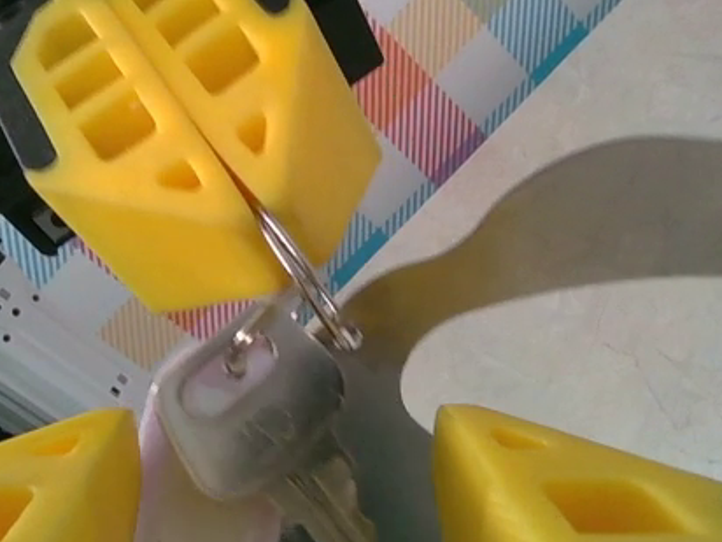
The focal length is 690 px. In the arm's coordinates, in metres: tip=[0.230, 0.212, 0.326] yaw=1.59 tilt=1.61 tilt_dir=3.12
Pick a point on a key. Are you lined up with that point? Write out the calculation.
Key: pixel (251, 432)
Where the gripper would land if lowered straight down: (283, 441)
Gap right in the image ≈ -0.002 m
Gap up in the image ≈ 0.000 m
Image right, in the arm's axes = (cos(yaw), sin(yaw)) = (cos(1.59), sin(1.59)) = (-0.019, 1.000)
Image up, in the arm's axes = (-sin(yaw), cos(yaw)) = (-1.000, -0.019)
Move = gap right × image right + gap up × image up = -0.002 × (-0.019, 1.000) + 0.000 × (-1.000, -0.019) = (0.000, -0.002) m
Goal = tip + move = (0.230, 0.212) + (0.000, -0.002) = (0.230, 0.210) m
Length of the move = √(0.000² + (-0.002)²) = 0.002 m
Lined up (within 0.02 m)? 0.002 < 0.02, so yes
